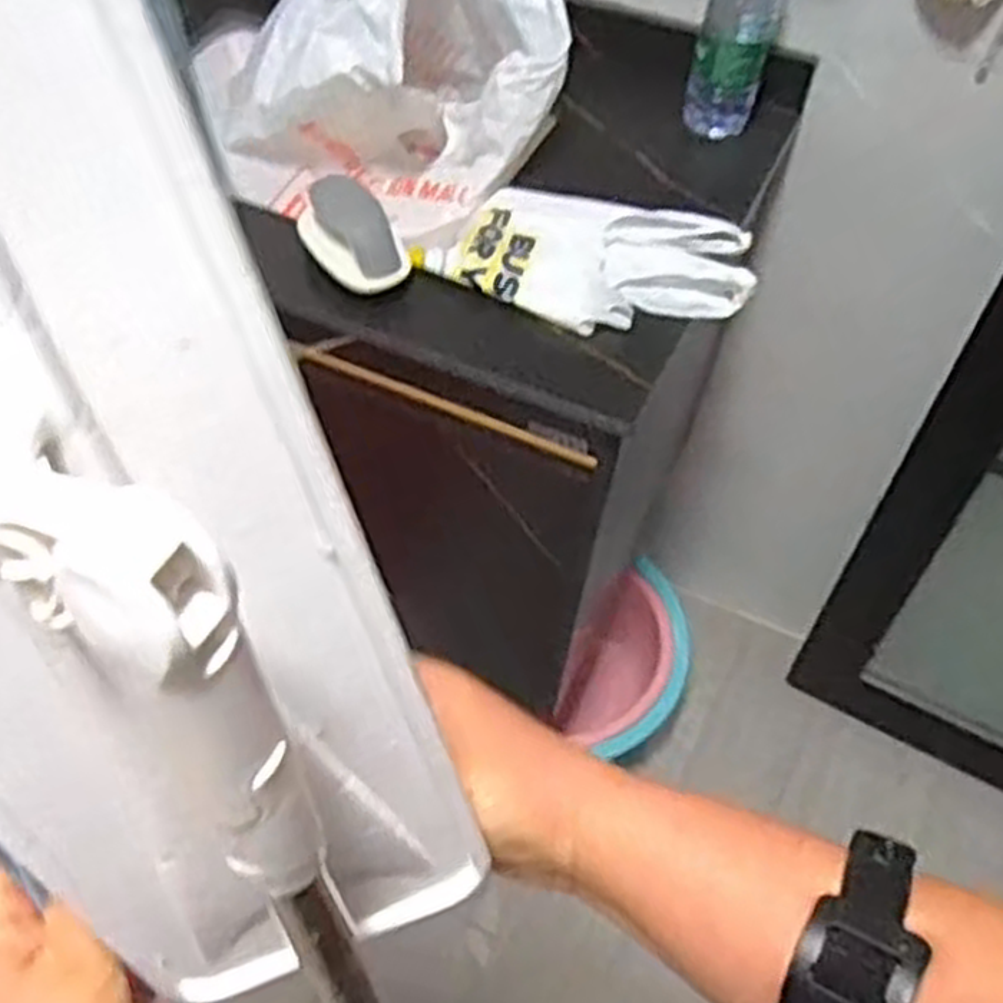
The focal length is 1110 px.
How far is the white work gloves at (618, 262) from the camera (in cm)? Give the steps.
Opposite edges: (447, 251), (751, 294)
Real size across the view ≈ 24.6 cm
Size in the image = √((751 − 447)² + (294 − 251)²) = 307 px
Depth = focal length × real size ÷ size in the image = 1110 × 24.6 ÷ 307 = 88.9 cm
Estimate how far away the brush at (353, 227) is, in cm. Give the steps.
Opposite edges: (316, 180), (381, 294)
Real size across the view ≈ 10.4 cm
Size in the image = √((381 − 316)² + (294 − 180)²) = 131 px
Depth = focal length × real size ÷ size in the image = 1110 × 10.4 ÷ 131 = 88.1 cm
